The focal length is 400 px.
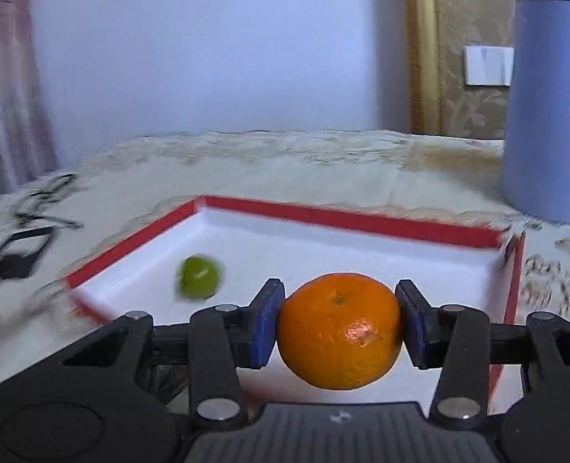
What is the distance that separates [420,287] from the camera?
293 mm

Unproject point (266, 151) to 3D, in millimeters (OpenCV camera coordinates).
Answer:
(-31, -130, 664)

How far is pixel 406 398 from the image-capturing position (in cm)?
19.1

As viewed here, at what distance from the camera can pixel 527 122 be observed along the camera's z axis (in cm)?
34.1

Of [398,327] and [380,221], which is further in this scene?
[380,221]

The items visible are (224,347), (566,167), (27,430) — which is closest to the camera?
(27,430)

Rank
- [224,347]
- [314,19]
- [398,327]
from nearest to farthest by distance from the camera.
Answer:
[224,347]
[398,327]
[314,19]

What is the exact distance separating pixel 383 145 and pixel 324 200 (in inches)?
8.33

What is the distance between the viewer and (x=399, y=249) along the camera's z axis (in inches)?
13.03

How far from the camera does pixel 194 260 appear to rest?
0.315 meters

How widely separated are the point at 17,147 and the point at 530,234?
4.871ft

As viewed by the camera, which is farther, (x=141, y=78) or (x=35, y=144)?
(x=35, y=144)

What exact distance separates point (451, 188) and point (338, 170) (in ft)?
0.526

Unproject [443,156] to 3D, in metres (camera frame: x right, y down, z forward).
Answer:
(0.227, -0.107, 0.552)

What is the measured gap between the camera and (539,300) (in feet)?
0.830

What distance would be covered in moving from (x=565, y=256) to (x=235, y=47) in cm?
94.5

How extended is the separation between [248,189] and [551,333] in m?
0.472

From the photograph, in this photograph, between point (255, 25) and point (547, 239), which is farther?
point (255, 25)

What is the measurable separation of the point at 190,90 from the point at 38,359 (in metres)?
0.950

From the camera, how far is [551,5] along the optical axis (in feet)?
0.895

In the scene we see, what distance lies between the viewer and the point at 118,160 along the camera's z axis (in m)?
0.758

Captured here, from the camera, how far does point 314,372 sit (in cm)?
11.0

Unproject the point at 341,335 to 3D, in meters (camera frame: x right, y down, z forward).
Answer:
(0.015, 0.028, 0.107)
